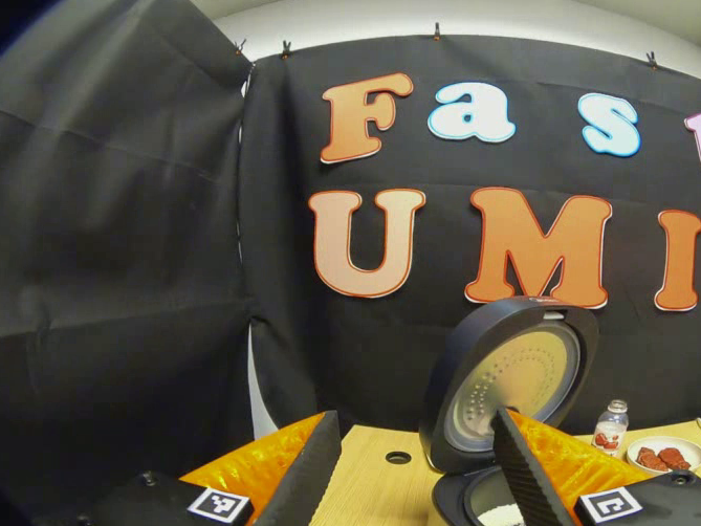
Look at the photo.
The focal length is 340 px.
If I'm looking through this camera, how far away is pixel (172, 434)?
63.7 cm

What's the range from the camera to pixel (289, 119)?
101.8 cm

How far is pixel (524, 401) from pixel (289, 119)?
108.8 cm

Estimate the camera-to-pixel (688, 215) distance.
54.0 cm

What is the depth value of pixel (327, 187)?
92.7 cm

